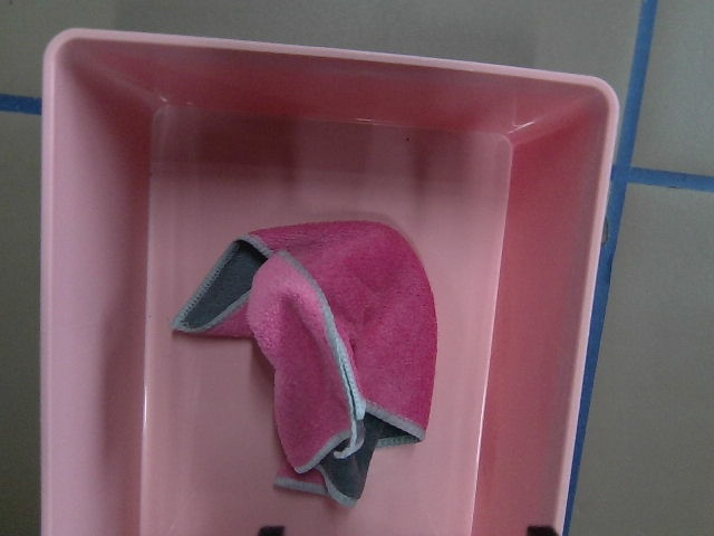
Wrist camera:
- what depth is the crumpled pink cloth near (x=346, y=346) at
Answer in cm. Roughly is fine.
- 26 cm
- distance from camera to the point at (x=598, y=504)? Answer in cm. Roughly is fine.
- 36 cm
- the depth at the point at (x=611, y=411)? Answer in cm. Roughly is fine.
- 35 cm
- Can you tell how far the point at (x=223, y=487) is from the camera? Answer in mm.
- 341 mm
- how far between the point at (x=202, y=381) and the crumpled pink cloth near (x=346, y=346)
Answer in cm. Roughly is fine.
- 12 cm
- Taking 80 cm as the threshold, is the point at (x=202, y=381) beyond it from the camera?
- no
